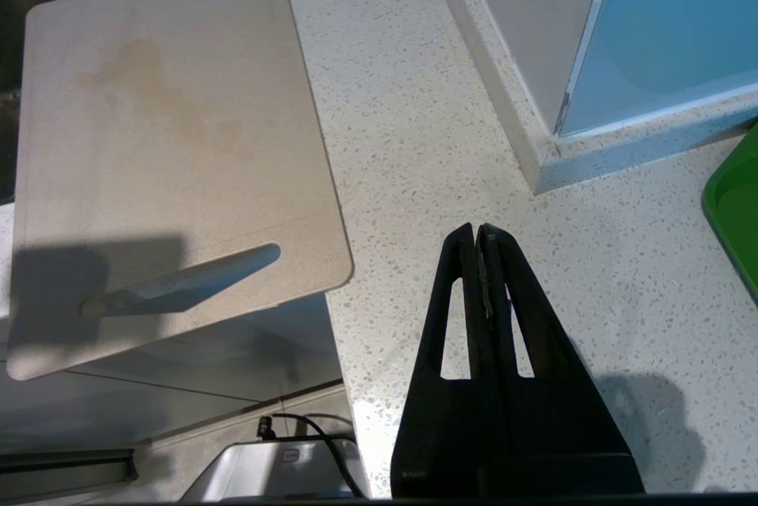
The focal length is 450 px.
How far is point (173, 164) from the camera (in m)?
0.362
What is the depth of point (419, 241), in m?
0.328
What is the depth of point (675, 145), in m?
0.326
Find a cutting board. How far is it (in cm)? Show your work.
Position in the image: (181, 230)
Edge pixels: (17, 196), (318, 122)
Apparent span = √((318 − 17)² + (196 − 122)²) = 310 px
Physical span ≈ 25.2 cm
Depth = focal length × physical span / apparent span = 450 × 25.2 / 310 = 36.6 cm
